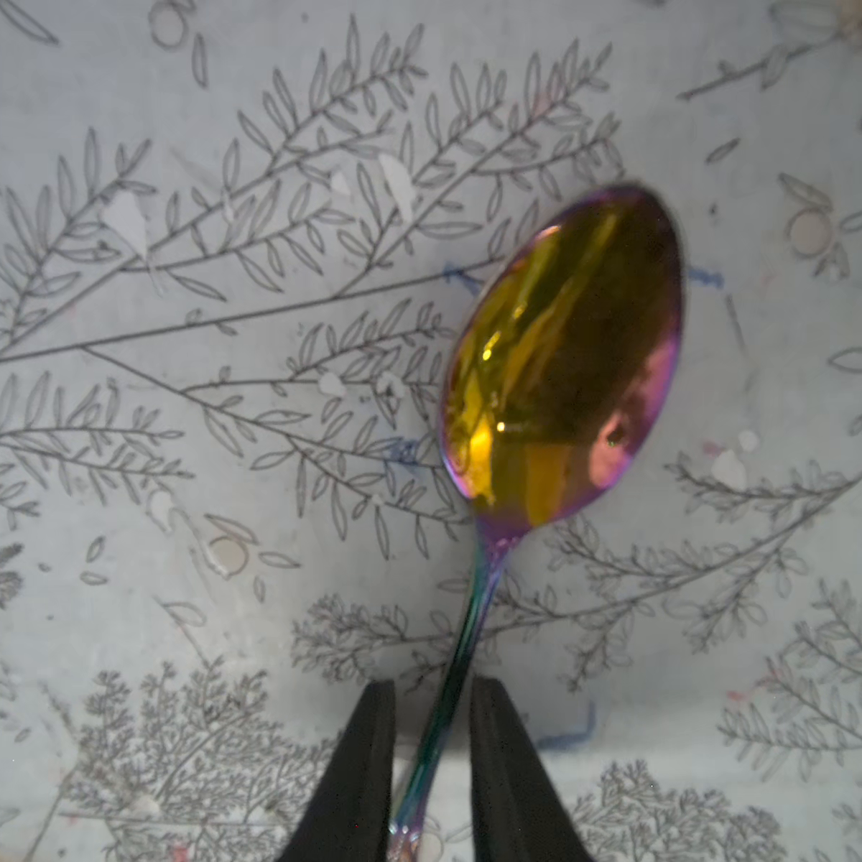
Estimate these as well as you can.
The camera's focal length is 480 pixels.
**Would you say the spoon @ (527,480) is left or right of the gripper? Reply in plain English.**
Right for the spoon @ (527,480).

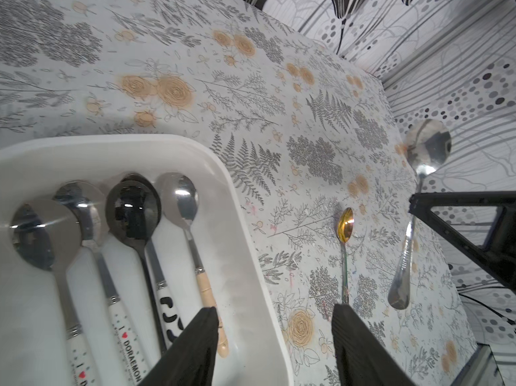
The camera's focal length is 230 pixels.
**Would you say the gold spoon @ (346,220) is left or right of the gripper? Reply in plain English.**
Right for the gold spoon @ (346,220).

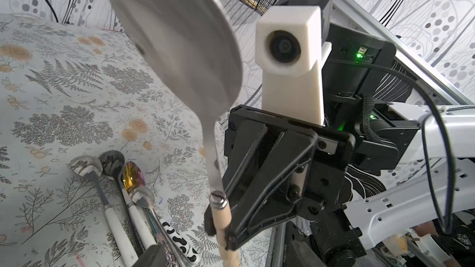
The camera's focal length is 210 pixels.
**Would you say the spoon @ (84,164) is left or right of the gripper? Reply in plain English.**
Left for the spoon @ (84,164).

